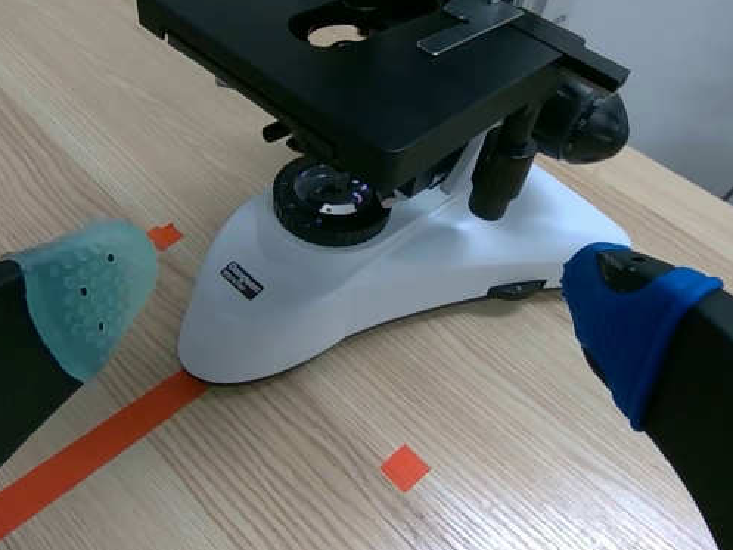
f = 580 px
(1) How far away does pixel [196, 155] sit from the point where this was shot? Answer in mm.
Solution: 440
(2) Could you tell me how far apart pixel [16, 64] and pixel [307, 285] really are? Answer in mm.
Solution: 370
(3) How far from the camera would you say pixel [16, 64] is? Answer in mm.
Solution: 484
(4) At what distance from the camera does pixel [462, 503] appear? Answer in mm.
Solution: 297
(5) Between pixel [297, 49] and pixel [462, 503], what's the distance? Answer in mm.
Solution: 230
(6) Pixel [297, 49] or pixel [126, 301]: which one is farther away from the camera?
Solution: pixel [297, 49]
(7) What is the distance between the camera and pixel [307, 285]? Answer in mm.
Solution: 293
